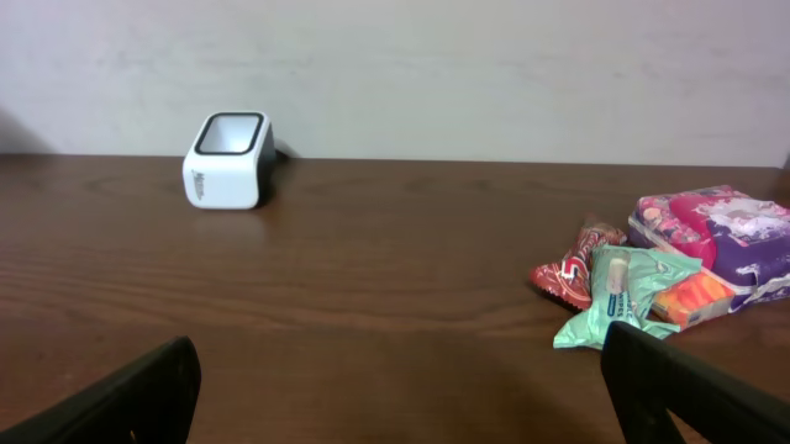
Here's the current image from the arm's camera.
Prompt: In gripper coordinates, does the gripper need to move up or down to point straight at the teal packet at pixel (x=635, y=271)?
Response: down

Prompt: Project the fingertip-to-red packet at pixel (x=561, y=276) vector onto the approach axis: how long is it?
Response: 204mm

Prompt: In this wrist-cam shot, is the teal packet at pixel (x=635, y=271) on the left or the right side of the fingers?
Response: right

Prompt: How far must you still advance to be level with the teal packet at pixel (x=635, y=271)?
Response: 204mm

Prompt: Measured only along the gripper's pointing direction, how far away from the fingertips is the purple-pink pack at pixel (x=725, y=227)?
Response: 239mm

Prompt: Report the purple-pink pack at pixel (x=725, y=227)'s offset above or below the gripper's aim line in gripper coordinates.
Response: down by 77mm

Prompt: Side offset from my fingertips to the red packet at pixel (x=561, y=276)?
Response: right by 136mm

